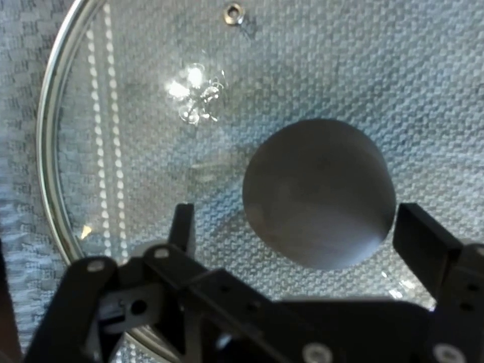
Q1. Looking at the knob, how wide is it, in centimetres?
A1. 6.1 centimetres.

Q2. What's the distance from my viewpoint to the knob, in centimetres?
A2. 14.1 centimetres.

